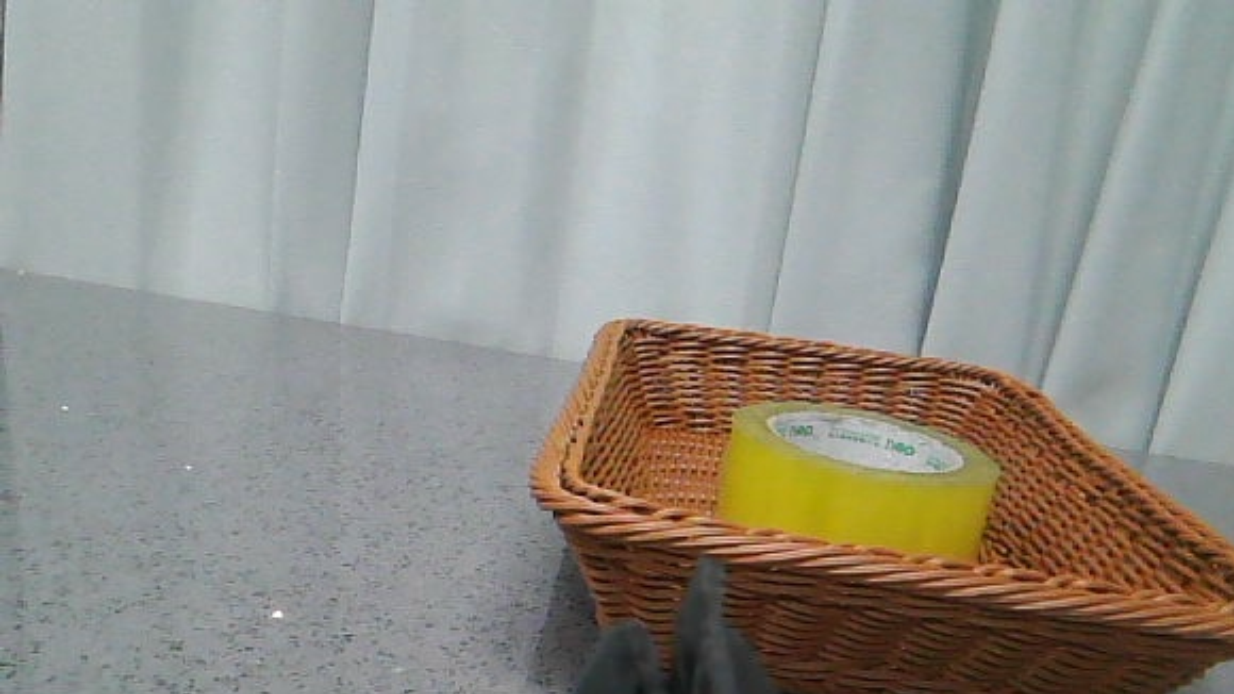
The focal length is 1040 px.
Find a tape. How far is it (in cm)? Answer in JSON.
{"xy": [835, 473], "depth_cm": 38.4}
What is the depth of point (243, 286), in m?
0.769
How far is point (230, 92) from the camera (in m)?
0.721
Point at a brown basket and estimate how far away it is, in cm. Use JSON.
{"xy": [1103, 597], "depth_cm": 30.0}
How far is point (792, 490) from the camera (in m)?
0.394
